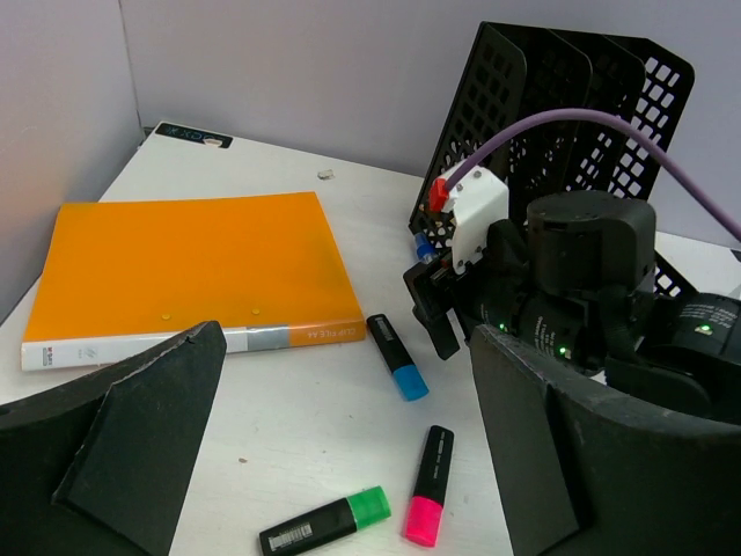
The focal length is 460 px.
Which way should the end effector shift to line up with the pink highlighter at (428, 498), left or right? Confirmed: right.
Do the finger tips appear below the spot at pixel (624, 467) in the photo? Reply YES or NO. NO.
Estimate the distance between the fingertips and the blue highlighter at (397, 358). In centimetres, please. The gap is 33.2 cm.
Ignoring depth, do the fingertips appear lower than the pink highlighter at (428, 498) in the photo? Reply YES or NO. NO.
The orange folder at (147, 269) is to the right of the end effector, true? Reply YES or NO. NO
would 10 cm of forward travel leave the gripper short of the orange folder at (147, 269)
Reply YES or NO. YES
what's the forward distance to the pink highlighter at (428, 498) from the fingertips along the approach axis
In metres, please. 0.020 m in the pointing direction.
